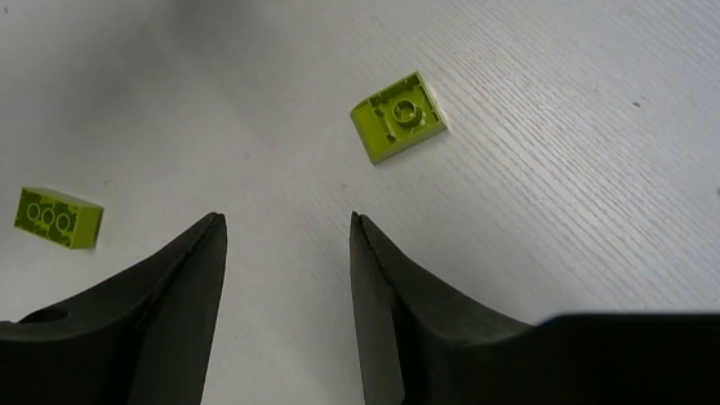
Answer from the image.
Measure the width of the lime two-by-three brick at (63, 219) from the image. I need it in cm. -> 3.5 centimeters.
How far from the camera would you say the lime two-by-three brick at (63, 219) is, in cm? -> 37.0 centimeters.
